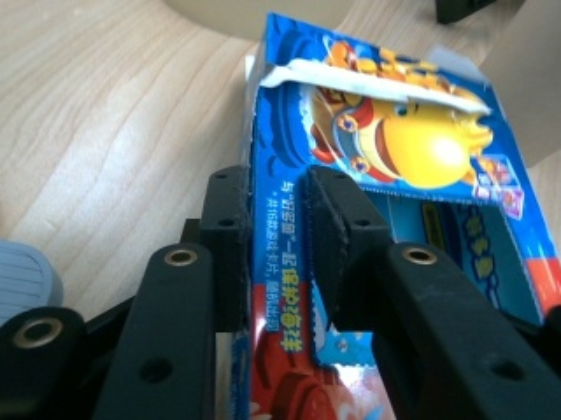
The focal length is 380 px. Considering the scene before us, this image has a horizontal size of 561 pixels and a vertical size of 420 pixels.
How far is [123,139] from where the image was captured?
0.520 ft

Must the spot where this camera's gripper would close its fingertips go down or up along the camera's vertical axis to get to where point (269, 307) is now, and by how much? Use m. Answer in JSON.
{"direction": "down", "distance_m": 0.028}

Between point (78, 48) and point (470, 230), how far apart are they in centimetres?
19.4

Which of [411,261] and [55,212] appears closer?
[411,261]

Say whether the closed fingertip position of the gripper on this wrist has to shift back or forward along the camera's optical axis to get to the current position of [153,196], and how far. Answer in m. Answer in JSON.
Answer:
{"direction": "forward", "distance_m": 0.041}

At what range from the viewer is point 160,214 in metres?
0.145

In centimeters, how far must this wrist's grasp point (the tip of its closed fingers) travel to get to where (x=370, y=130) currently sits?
5.6

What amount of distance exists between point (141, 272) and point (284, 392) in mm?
73

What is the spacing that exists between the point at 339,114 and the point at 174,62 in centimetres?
9.9

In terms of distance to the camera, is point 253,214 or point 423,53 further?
point 423,53

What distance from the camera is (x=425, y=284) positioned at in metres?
0.068

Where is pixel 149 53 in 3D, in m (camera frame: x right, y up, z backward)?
(-0.067, 0.080, -0.190)

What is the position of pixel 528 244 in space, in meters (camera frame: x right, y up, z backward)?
(0.078, -0.011, -0.125)

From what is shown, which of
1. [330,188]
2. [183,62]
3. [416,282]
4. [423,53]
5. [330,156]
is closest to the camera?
[416,282]

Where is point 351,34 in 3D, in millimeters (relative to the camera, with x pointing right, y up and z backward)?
(45, 113, -247)

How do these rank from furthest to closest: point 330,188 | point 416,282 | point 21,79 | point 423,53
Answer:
point 423,53 > point 21,79 > point 330,188 > point 416,282

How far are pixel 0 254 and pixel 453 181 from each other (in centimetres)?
14.0

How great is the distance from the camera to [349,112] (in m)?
0.145

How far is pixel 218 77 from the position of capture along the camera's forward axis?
0.193 m

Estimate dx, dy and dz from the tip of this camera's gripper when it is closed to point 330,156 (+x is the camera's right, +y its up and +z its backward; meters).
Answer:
(0.020, 0.013, -0.019)

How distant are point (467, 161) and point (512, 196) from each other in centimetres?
1.9

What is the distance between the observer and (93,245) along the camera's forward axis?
132 mm

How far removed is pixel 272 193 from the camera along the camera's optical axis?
10.6cm

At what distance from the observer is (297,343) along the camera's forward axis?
3.46 inches

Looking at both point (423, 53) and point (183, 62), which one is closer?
point (183, 62)

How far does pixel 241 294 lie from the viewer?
0.087 meters

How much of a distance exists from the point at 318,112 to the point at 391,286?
83 millimetres
